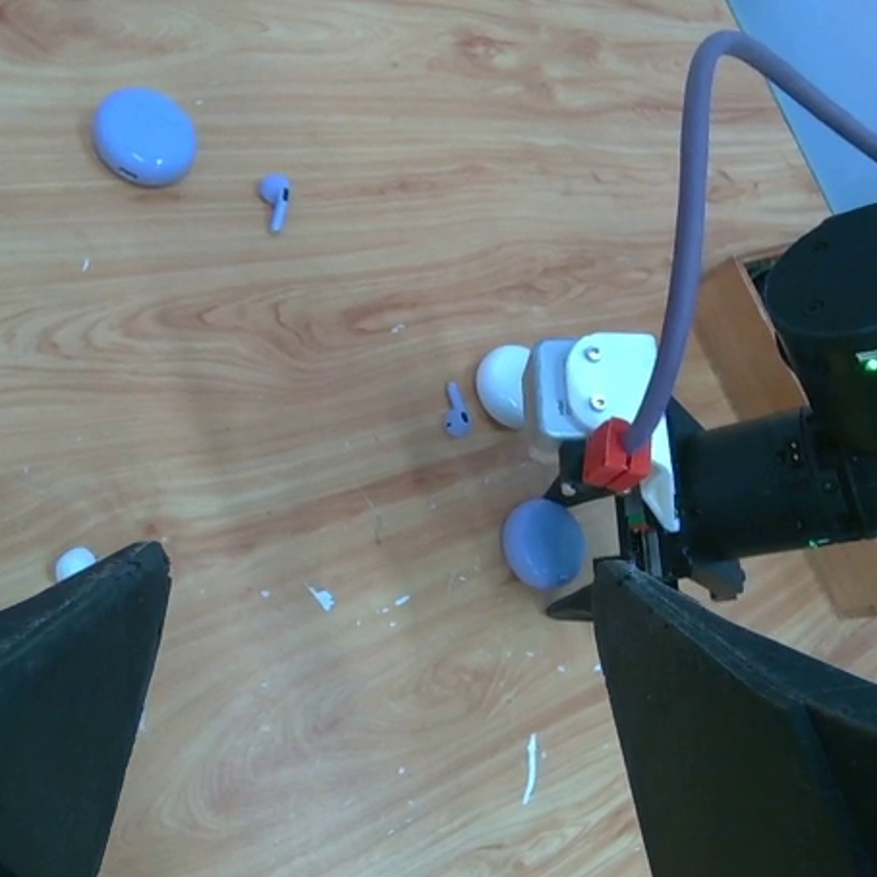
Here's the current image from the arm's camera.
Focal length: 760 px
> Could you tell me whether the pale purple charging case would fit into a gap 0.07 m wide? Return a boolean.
true
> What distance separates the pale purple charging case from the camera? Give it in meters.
The pale purple charging case sits about 0.363 m away.
